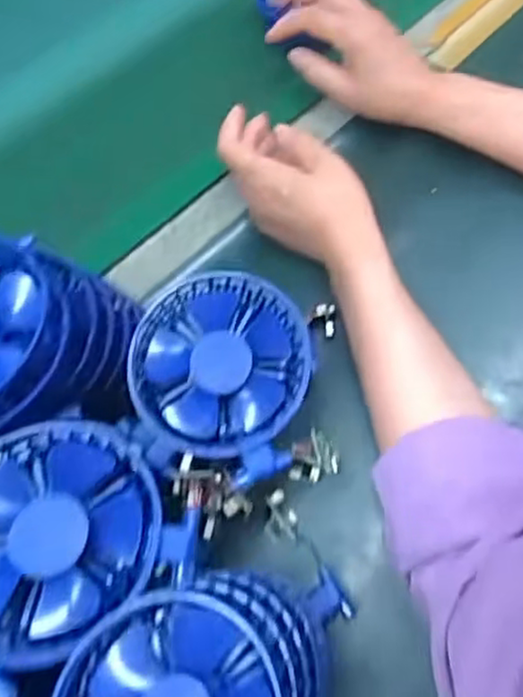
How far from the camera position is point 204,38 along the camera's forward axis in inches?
23.30

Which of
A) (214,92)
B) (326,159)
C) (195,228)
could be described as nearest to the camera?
(326,159)

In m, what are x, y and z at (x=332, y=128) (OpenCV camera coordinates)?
(0.056, -0.179, 0.520)

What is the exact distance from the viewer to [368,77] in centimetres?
46.0

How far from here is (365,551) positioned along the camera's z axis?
1.450ft

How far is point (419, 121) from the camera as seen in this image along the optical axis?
474 mm

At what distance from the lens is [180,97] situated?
0.579 m

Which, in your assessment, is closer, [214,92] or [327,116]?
[327,116]

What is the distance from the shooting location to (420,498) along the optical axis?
375 millimetres

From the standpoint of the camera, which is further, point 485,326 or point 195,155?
point 195,155

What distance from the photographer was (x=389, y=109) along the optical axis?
0.475 metres

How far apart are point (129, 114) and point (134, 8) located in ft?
0.372

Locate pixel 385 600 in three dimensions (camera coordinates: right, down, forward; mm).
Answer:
(77, 145, 431)

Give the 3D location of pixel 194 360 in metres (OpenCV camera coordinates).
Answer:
(-0.033, 0.003, 0.368)

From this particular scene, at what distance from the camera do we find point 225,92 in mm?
569

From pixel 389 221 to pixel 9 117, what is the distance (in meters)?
0.353

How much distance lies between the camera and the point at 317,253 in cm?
46.3

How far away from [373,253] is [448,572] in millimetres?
198

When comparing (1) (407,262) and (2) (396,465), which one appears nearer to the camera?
(2) (396,465)

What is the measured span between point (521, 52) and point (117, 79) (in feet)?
1.181

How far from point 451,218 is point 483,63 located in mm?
159

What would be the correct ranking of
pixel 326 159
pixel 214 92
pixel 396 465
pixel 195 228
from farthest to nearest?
1. pixel 214 92
2. pixel 195 228
3. pixel 326 159
4. pixel 396 465

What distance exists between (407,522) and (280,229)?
21.2cm
